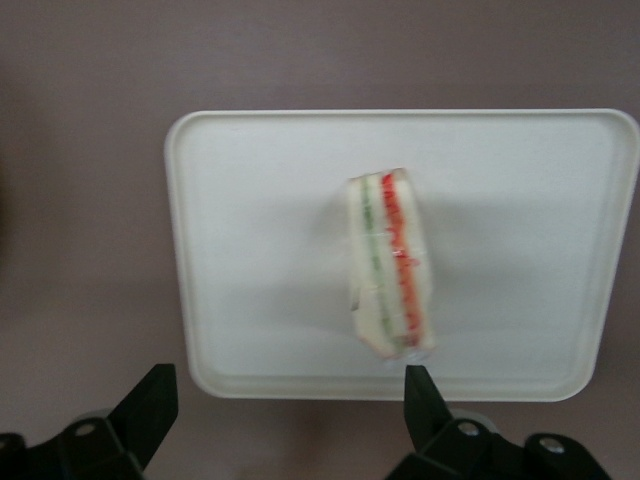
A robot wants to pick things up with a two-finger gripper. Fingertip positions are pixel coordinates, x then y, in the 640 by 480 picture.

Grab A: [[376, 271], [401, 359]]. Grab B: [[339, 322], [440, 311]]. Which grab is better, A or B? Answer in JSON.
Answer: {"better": "B", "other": "finger_hits_object"}

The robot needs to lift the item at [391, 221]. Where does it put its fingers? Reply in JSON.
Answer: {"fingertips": [[336, 268], [436, 259]]}

